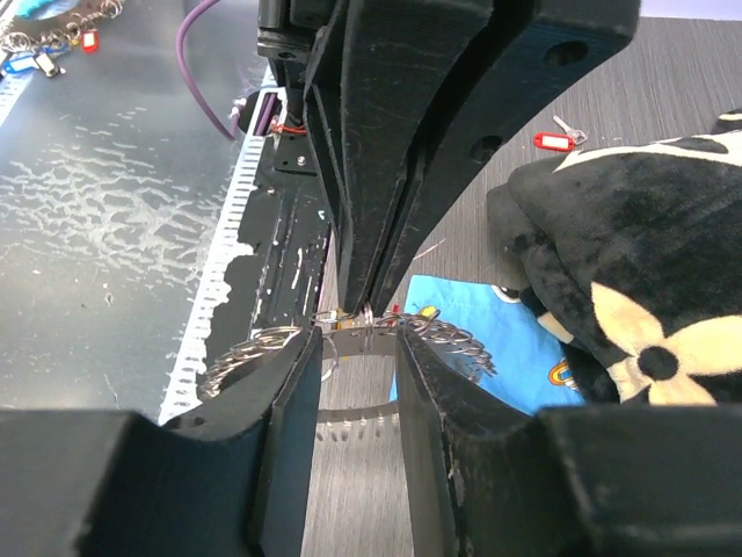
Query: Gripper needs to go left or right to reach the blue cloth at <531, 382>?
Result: right
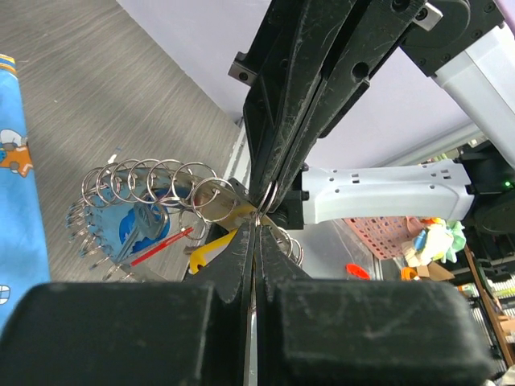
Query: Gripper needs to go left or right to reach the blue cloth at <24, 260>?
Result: left
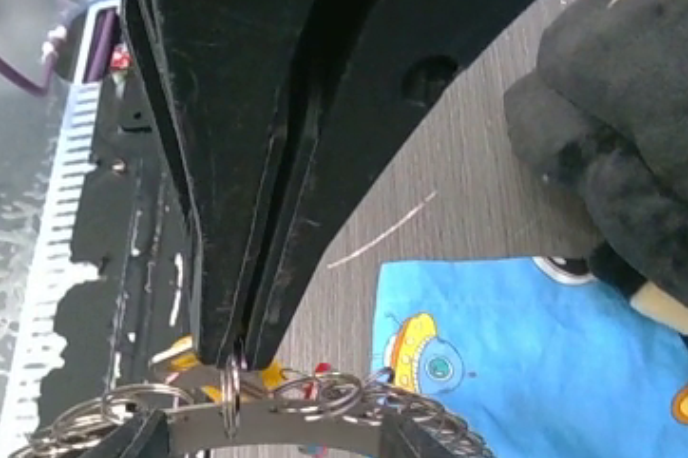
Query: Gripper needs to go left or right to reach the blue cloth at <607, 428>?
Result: right
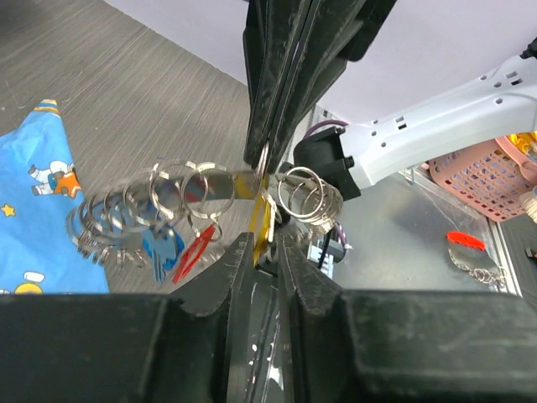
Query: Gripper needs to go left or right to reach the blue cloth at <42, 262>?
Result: left
